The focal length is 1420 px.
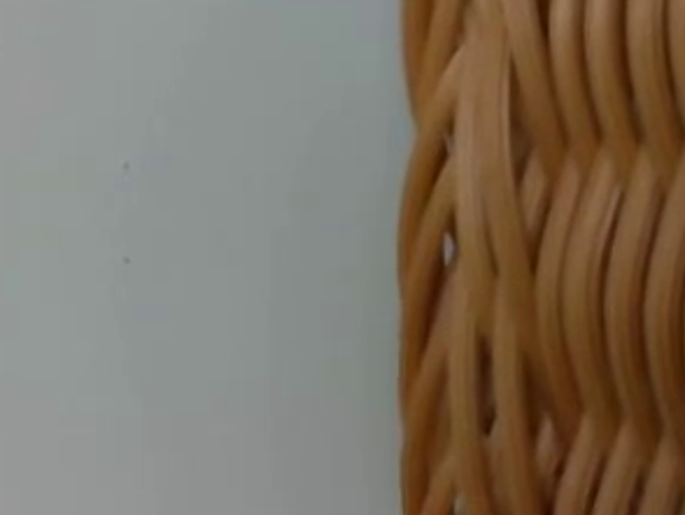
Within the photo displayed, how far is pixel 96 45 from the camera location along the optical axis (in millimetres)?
235

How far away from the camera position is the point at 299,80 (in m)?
0.26

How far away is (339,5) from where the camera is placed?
0.26 m

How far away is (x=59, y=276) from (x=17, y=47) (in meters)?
0.04

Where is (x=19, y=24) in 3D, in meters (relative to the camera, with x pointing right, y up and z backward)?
(-0.051, 0.037, -0.227)

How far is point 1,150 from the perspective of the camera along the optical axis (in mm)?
225

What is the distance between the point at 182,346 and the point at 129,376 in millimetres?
11

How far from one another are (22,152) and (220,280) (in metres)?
0.04

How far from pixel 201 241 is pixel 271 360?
2.6 centimetres

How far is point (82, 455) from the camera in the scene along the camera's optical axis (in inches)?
9.22

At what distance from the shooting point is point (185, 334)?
0.805 feet

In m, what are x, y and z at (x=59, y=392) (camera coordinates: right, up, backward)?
(-0.046, -0.022, -0.231)

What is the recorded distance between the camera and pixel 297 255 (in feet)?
0.85

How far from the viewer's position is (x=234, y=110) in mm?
250

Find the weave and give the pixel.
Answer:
(674, 210)
